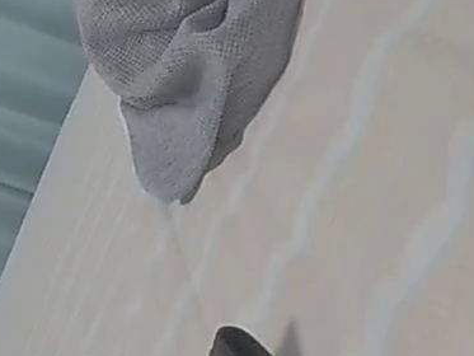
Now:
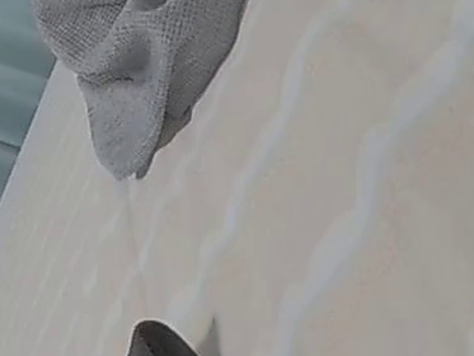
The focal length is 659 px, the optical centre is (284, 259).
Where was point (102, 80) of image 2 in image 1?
[149, 105]
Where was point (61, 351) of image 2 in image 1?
out of view
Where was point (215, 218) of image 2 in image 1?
[283, 228]
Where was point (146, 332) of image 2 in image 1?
[228, 337]
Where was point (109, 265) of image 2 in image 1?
[157, 287]
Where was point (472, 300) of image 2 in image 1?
out of view
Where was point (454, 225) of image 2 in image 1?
out of view
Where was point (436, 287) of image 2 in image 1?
out of view
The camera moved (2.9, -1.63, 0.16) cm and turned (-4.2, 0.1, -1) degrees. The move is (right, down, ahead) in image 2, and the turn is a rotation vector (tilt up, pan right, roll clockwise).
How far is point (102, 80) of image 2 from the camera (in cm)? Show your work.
Match in image 1: (149, 105)
Lens distortion: too large to triangulate
Depth ≈ 37.6 cm
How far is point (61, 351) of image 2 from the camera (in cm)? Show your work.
Match in image 1: out of view, so can't triangulate
Depth ≈ 46.9 cm
